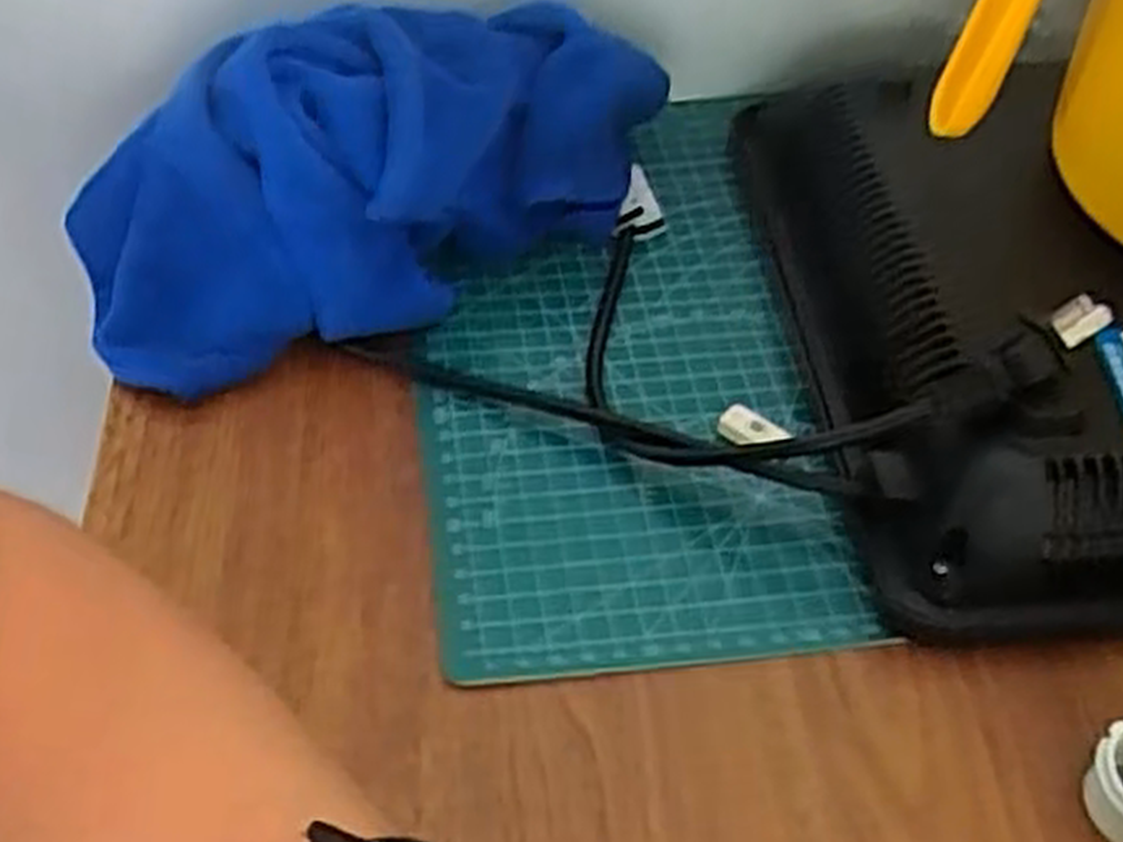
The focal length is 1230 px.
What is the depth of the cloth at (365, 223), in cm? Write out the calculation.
Edges: (80, 258), (668, 76)
Actual size ~ 23.6 cm
Size in pixels = sqrt((668 - 80)**2 + (258 - 76)**2) = 616 px
Distance from the camera = focal length * actual size / size in pixels = 1230 * 23.6 / 616 = 47.1 cm
